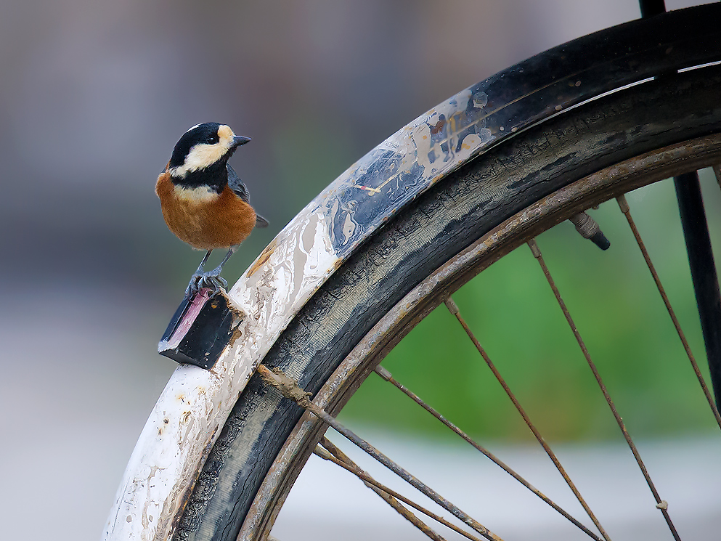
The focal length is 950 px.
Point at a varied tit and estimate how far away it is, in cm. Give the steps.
Pixel: (206, 197)
Opposite edges: (200, 125), (213, 292)
Size in the image = √((213 − 200)² + (292 − 125)²) = 168 px
Actual size ≈ 8.8 cm
Depth = focal length × actual size ÷ size in the image = 950 × 8.8 ÷ 168 = 49.8 cm
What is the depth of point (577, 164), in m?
0.42
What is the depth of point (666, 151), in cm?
42.4
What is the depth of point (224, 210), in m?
0.50
